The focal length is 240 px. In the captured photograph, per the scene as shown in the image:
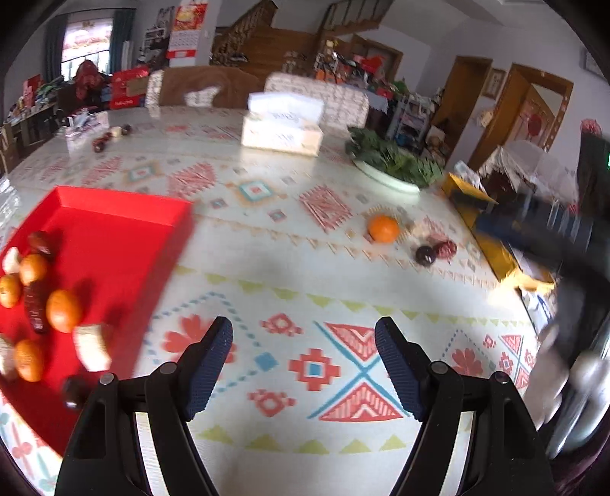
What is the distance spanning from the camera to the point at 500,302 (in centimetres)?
25.9

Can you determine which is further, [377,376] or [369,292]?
[369,292]

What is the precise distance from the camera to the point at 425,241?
306mm

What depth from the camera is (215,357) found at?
3.30 inches

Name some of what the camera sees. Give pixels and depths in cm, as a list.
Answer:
- loose orange [383, 228]: 25.6 cm
- red tray [114, 229]: 18.8 cm
- red date [446, 247]: 26.9 cm
- white tissue box [282, 130]: 35.8 cm
- dark round fruit [425, 254]: 25.2 cm

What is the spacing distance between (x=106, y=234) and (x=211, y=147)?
248 mm

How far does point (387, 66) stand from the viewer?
10.624 feet

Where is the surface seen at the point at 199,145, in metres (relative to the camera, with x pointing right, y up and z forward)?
(-0.188, 0.200, 0.356)

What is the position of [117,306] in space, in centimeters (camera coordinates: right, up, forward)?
(-15.1, -4.0, 14.2)

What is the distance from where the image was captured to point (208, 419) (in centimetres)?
11.4

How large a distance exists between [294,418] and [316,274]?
12.8 cm

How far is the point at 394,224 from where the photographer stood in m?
0.258

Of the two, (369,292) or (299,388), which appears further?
(369,292)

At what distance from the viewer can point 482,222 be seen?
12.2 cm

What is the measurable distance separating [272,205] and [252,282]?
0.377ft

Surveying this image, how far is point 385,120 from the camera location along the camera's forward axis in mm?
3402

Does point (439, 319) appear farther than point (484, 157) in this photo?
No

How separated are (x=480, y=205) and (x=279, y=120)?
0.347m
